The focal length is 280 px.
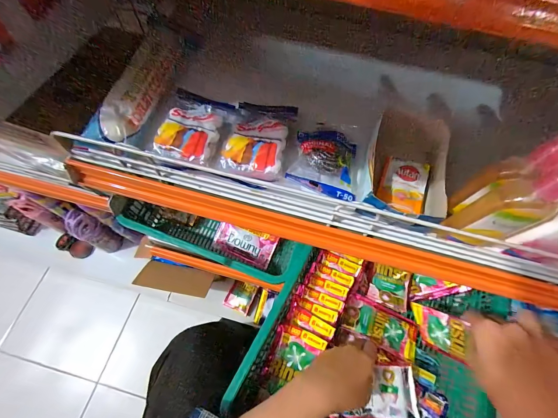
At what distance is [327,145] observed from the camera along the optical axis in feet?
0.994

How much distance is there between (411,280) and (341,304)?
125 millimetres

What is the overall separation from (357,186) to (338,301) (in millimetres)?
212

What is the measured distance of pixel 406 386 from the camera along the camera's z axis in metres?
0.396

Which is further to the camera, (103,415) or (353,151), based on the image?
(103,415)

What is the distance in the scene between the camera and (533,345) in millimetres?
265

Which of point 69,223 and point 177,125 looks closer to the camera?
point 177,125

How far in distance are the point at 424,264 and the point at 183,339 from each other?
0.337 meters

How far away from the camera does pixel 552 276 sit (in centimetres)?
27.8

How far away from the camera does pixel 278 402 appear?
0.303 m

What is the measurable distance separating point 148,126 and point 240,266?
0.747ft

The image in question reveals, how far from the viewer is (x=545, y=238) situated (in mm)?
240

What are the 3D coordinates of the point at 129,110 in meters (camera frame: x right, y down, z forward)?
(-0.164, -0.109, 0.304)

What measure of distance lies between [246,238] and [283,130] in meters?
0.260

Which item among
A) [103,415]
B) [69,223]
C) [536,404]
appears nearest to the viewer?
[536,404]

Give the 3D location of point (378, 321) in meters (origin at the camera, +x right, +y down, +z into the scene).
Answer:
(0.169, 0.189, 0.466)

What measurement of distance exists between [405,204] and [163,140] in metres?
0.266

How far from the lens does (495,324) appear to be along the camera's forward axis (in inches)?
11.41

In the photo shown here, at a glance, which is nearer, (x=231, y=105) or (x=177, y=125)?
(x=177, y=125)

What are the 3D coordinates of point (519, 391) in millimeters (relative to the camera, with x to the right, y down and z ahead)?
(217, 165, 249)

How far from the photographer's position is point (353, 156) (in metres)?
0.325

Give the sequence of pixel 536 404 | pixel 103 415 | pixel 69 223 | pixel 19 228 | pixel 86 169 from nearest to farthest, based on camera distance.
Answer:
pixel 536 404, pixel 86 169, pixel 69 223, pixel 19 228, pixel 103 415

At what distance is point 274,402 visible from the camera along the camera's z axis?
304 mm
